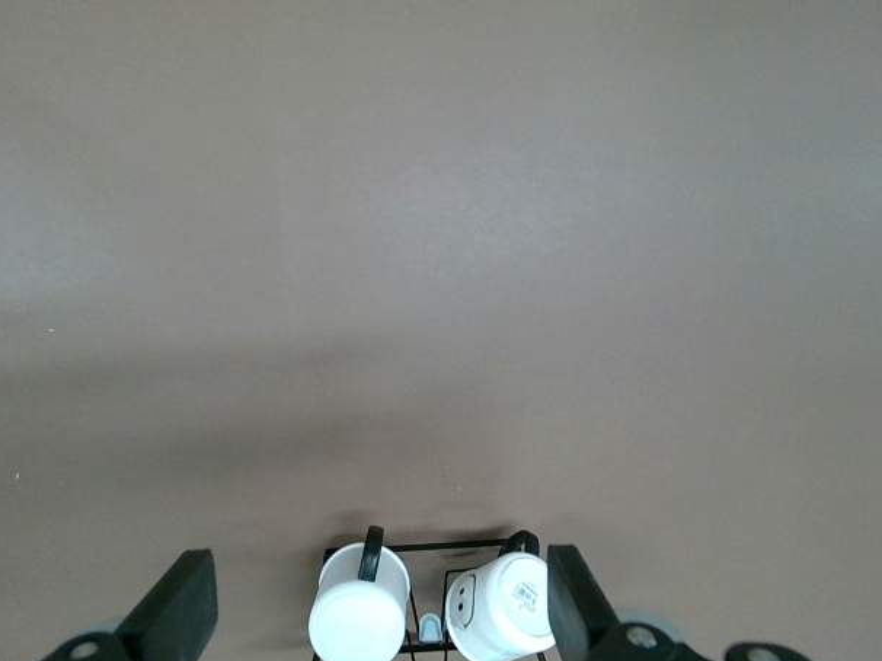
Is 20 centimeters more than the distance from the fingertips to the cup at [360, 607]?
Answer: Nope.
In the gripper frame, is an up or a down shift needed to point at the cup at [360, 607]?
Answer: Down.
